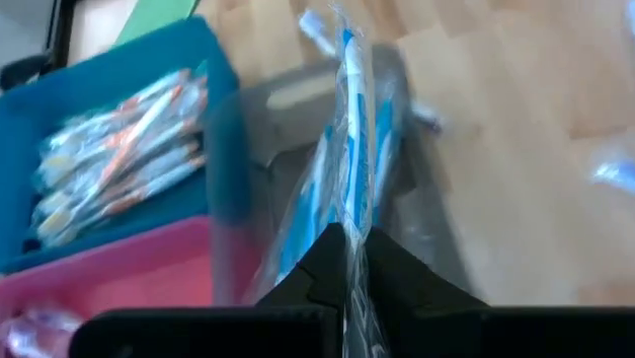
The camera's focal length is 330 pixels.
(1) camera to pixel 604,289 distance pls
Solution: ~19.7 centimetres
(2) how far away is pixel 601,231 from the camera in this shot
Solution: ~20.7 centimetres
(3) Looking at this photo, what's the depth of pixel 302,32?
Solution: ~33.9 centimetres
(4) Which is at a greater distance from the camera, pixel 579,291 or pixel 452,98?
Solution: Pixel 452,98
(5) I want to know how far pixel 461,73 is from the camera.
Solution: ~27.2 centimetres
